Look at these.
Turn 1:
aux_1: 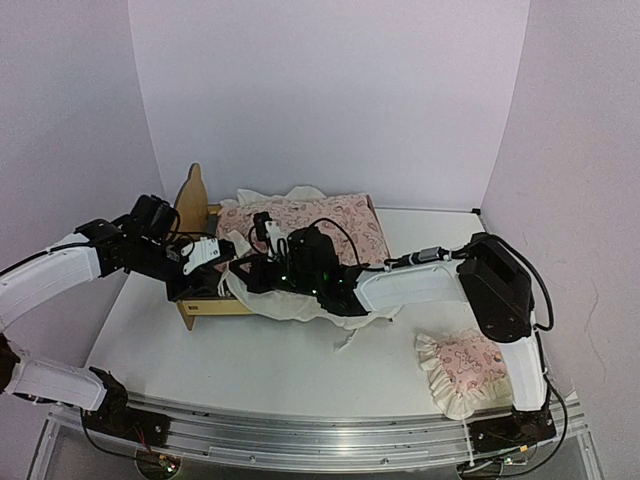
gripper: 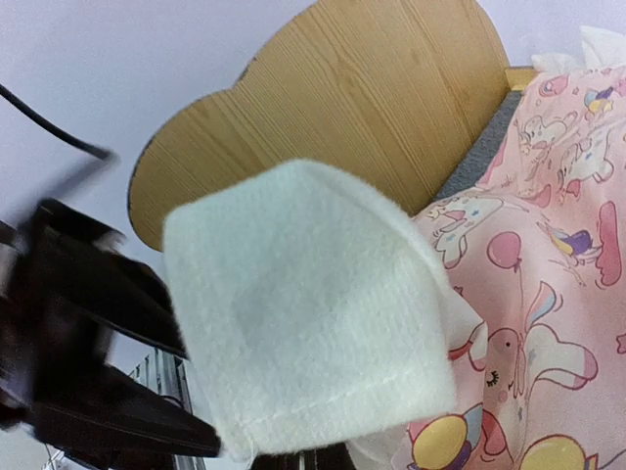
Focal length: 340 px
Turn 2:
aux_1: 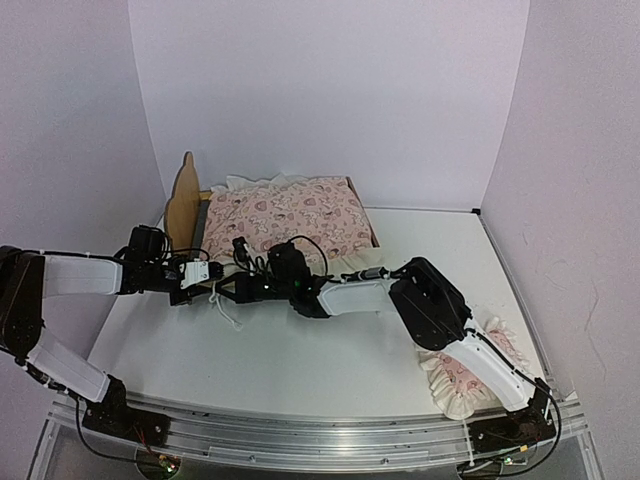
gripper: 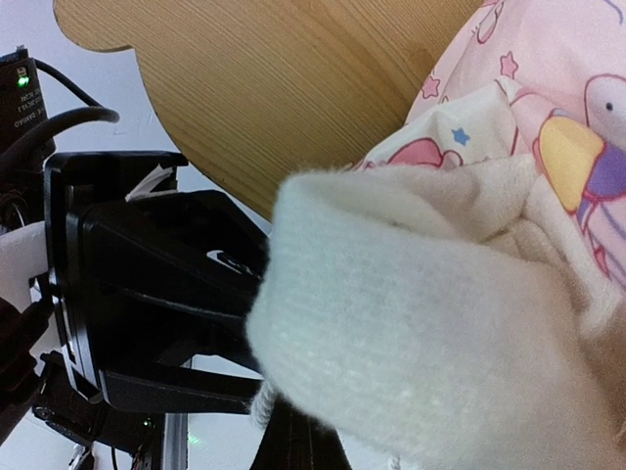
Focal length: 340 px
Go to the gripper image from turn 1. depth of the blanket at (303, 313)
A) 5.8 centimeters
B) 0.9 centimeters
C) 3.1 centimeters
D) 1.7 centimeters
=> A
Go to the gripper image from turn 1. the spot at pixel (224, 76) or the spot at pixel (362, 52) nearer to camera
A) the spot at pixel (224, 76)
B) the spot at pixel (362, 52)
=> A
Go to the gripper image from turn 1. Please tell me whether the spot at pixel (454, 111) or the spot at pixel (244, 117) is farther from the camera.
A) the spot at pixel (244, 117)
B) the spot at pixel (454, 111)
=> B
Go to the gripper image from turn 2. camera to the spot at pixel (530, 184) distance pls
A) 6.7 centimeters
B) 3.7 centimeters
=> A
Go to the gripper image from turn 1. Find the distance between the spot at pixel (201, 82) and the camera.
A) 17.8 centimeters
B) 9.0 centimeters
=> A
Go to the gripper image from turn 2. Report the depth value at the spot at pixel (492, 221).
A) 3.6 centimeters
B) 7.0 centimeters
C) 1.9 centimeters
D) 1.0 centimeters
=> B
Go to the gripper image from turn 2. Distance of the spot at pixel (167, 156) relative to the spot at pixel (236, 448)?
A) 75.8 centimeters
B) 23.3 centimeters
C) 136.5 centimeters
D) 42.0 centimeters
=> B
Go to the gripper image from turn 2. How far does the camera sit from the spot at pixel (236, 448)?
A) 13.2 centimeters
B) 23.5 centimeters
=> B
